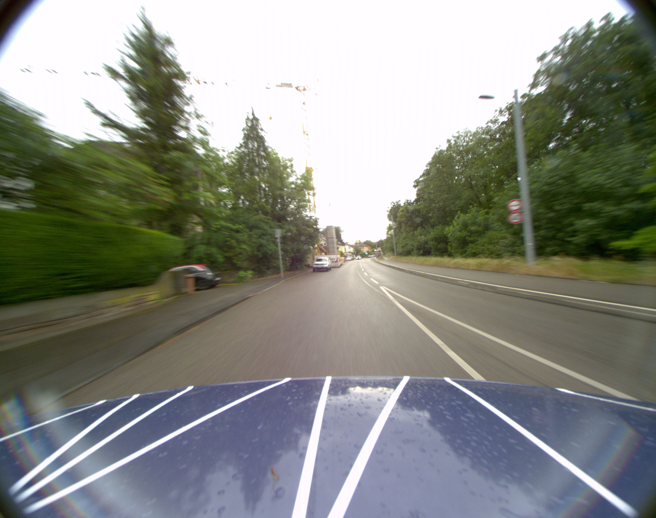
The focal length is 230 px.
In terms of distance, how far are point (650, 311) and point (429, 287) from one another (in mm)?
6576

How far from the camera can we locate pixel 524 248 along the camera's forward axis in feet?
42.4

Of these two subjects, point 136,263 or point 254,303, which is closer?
point 136,263

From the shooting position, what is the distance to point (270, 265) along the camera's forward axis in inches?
808

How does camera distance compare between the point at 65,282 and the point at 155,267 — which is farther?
the point at 155,267

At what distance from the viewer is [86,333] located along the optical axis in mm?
5369

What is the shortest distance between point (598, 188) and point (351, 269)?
2030 cm

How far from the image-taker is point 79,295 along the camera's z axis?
5.78 metres

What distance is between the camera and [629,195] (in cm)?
988

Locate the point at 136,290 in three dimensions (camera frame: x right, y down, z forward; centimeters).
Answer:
(-642, 96, 766)

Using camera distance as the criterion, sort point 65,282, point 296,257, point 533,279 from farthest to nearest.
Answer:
point 296,257
point 533,279
point 65,282

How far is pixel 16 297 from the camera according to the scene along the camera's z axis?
14.9 ft

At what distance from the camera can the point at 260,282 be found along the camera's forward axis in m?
15.5

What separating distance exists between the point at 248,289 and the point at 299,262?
19.1 meters

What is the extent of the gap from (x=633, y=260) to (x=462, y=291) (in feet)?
27.4

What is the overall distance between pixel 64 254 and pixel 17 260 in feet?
2.36

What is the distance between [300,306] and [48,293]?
603 centimetres

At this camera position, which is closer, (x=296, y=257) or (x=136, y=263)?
(x=136, y=263)

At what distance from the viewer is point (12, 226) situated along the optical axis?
4.19 m

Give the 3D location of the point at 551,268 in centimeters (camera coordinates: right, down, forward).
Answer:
(952, 30, 987)

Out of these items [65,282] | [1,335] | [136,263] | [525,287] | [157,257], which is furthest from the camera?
[525,287]

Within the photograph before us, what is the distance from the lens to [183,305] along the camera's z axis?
841 cm

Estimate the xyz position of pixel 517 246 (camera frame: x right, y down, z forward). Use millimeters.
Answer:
(12475, -1011, 15294)
